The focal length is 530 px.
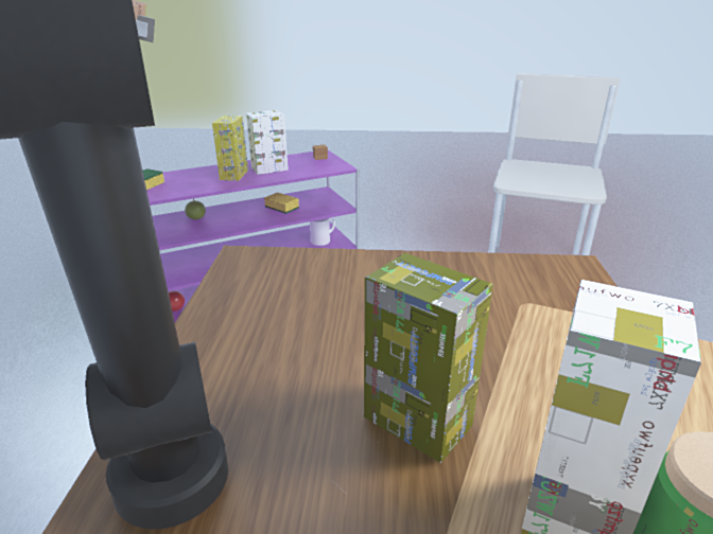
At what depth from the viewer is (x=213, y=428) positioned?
0.492 meters

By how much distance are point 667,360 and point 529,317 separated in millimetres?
407

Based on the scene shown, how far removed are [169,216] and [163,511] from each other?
54.09 inches

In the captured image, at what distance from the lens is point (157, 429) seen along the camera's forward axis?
1.319 ft

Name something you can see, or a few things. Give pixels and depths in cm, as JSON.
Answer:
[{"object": "box", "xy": [612, 410], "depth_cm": 34.0}]

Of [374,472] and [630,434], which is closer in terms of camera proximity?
[630,434]

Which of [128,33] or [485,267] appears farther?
[485,267]

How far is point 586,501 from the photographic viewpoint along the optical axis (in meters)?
0.382

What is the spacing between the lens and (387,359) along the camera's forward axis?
0.492 metres

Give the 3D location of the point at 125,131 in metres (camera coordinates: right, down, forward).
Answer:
(-0.129, -0.076, 0.293)

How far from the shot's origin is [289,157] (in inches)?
69.63

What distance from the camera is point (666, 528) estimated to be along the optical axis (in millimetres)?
365

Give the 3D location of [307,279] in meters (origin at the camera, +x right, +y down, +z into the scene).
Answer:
(-0.076, 0.019, 0.804)

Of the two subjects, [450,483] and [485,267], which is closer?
[450,483]

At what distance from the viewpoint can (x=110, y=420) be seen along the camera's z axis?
388 millimetres

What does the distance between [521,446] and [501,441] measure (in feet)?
0.063

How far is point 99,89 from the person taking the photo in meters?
0.256

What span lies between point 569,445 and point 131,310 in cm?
31.2
